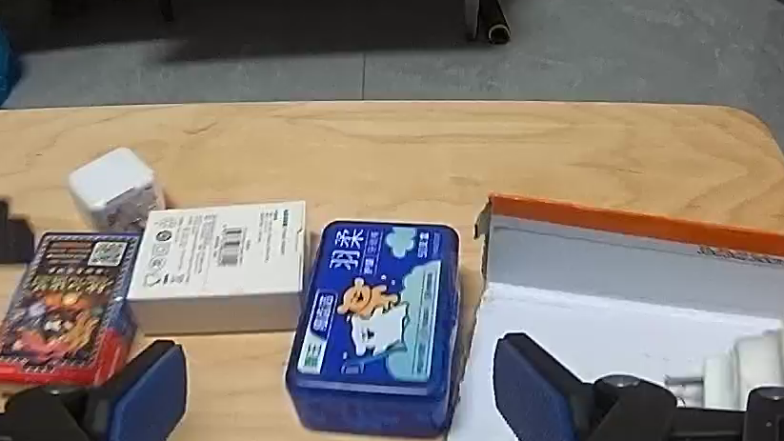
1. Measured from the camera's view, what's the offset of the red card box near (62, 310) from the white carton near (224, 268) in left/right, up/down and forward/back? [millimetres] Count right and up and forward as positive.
(-74, -20, -5)
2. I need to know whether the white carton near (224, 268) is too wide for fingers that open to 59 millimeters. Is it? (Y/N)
Y.
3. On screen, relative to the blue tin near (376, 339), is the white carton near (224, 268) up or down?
up
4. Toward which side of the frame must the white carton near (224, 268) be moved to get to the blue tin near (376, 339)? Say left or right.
right
